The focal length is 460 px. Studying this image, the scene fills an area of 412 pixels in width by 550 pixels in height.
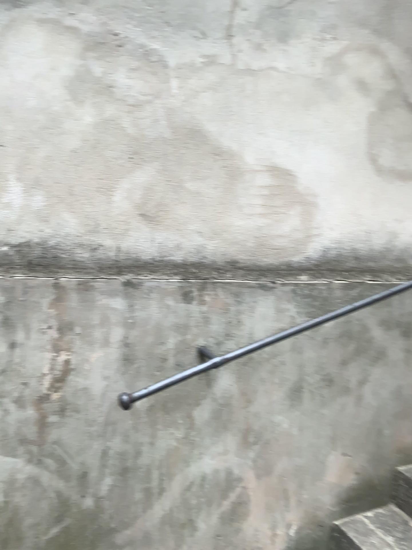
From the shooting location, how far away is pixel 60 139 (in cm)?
146

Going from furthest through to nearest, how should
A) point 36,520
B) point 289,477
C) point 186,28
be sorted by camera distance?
point 289,477
point 186,28
point 36,520

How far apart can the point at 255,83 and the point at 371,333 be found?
108 centimetres

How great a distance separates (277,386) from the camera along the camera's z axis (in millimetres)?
1721

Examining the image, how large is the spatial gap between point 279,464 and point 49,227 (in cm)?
120

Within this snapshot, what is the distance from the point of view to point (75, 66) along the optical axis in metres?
1.46

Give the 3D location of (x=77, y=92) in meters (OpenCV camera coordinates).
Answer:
(-0.41, -0.57, 1.47)

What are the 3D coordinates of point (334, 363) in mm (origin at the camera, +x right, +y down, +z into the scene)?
(513, 372, 1805)

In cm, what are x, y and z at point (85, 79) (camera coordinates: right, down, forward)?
(-39, -61, 148)

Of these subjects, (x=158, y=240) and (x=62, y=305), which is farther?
(x=158, y=240)

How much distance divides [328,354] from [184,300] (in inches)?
25.0

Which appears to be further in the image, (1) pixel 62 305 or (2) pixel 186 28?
(2) pixel 186 28

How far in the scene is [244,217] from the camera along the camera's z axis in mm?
1700

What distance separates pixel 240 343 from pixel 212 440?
36cm

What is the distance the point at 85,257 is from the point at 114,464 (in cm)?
69

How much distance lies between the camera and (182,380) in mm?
1588

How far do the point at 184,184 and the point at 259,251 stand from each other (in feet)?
1.23

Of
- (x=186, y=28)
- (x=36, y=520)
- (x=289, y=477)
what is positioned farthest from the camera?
(x=289, y=477)

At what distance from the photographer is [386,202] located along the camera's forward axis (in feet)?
6.36

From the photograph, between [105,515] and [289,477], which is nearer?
[105,515]

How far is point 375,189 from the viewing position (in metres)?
1.92

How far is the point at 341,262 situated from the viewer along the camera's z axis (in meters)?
1.83

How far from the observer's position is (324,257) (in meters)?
1.81
